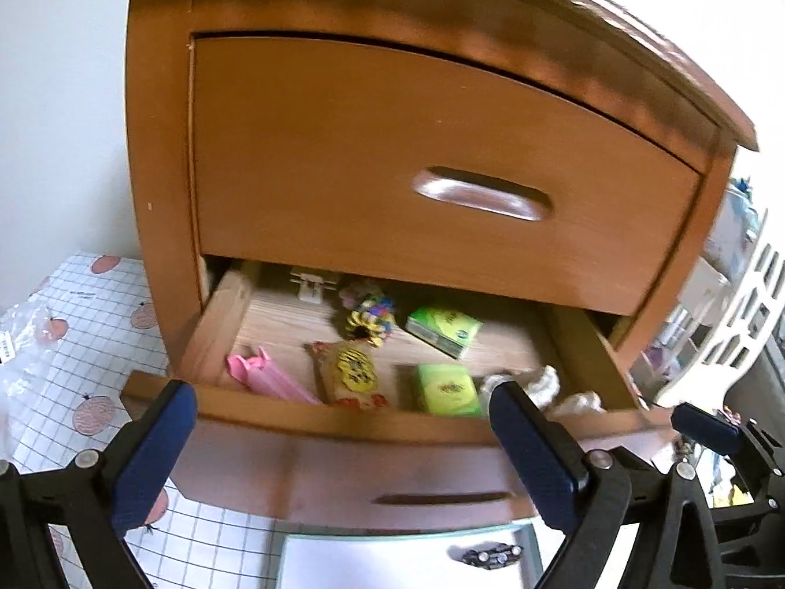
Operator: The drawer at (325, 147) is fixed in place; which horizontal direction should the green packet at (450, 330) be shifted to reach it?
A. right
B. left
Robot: B
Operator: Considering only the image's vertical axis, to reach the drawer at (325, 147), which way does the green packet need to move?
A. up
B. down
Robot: A
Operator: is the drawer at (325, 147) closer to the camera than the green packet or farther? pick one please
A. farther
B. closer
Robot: B
